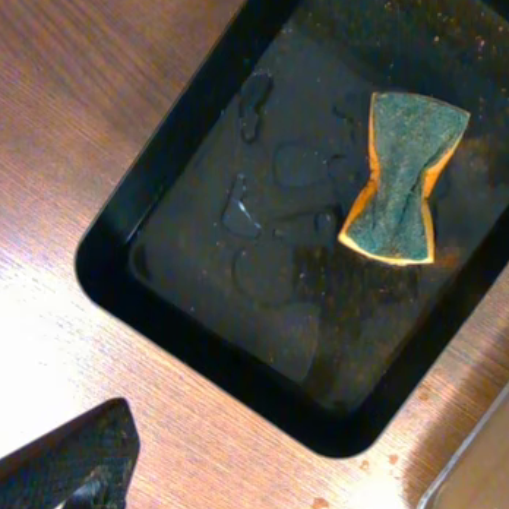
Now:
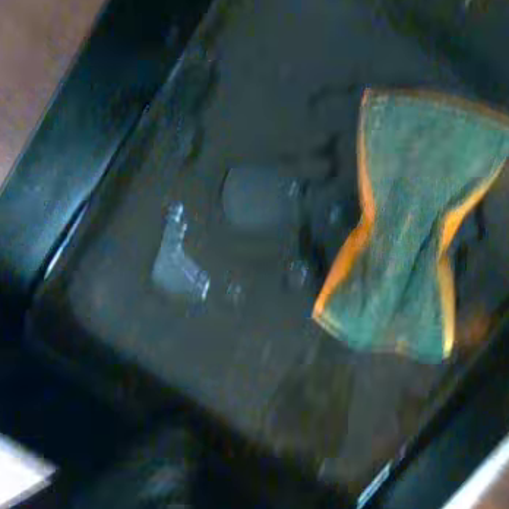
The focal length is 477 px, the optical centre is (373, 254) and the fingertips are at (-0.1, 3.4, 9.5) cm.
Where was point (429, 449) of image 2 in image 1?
[418, 345]
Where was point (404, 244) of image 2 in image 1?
[399, 188]
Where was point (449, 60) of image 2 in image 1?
[425, 76]
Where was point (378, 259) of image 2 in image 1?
[382, 198]
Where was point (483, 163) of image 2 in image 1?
[448, 135]
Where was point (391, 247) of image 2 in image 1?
[391, 190]
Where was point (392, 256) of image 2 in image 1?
[392, 195]
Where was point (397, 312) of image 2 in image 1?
[396, 232]
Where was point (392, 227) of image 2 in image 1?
[391, 176]
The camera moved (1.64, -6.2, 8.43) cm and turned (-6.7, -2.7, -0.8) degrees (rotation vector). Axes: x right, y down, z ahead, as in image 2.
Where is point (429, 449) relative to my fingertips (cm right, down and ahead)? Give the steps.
Same point in image 1: (418, 345)
Lens distortion: small
Without the rotation = (418, 345) rotated by (6.7, 2.7, 0.8) degrees = (439, 289)
Disparity in y = 289 - 449 = -160 px
Pixels from centre = 289 - 254 = 35 px
Depth = (focal length * move down - pixels from centre * move ahead) / disparity = (477 * (-6.2) - 35 * 8.43) / (-160) = (-2957.4 - 295.05) / (-160) = -3252.45 / (-160) = 20.3 cm
Right of the camera = (x - centre x) * depth / focal length = (429 - 373) * 20.3 / 477 = 2.4 cm
Down from the camera = (y - centre y) * depth / focal length = (449 - 254) * 20.3 / 477 = 8.3 cm
Offset = (right, down, depth) - fingertips = (2.4, 8.3, 20.3) - (-0.1, 3.4, 9.5) = (2.5, 4.9, 10.8) cm
Between the fingers? no
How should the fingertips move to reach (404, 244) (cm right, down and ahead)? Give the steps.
Same point in image 1: (399, 188)
Lens distortion: small
Without the rotation = (399, 188) rotated by (6.7, 2.7, 0.8) degrees = (424, 130)
Disparity in y = 130 - 244 = -114 px
Pixels from centre = 130 - 254 = -124 px
Depth = (focal length * move down - pixels from centre * move ahead) / disparity = (477 * (-6.2) - (-124) * 8.43) / (-114) = (-2957.4 - (-1045.32)) / (-114) = -1912.08 / (-114) = 16.8 cm
Right of the camera = (x - centre x) * depth / focal length = (404 - 373) * 16.8 / 477 = 1.1 cm
Down from the camera = (y - centre y) * depth / focal length = (244 - 254) * 16.8 / 477 = -0.4 cm
Offset = (right, down, depth) - fingertips = (1.1, -0.4, 16.8) - (-0.1, 3.4, 9.5) = (1.2, -3.8, 7.3) cm
Between the fingers? no
